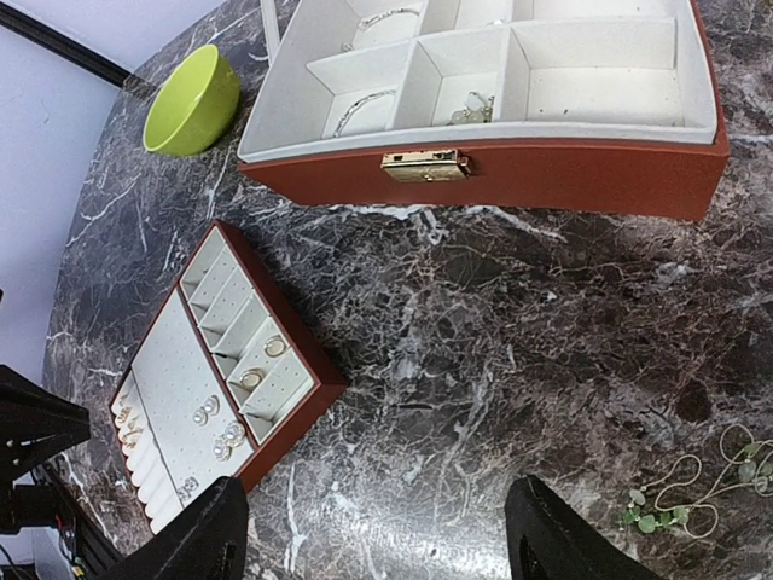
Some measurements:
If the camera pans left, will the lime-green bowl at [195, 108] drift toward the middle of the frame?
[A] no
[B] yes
B
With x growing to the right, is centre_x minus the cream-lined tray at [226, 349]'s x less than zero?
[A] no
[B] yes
A
